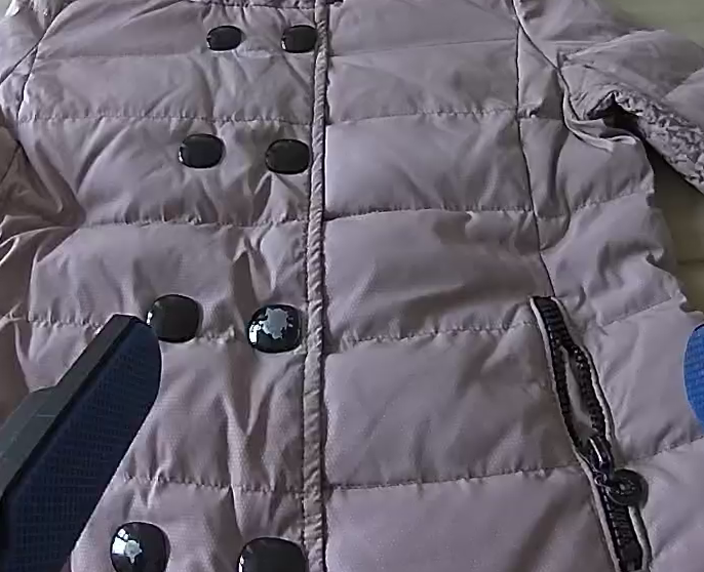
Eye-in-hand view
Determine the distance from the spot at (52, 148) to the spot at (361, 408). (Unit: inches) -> 6.7
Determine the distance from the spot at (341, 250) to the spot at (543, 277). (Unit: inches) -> 2.7
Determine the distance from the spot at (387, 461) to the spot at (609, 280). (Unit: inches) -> 3.8
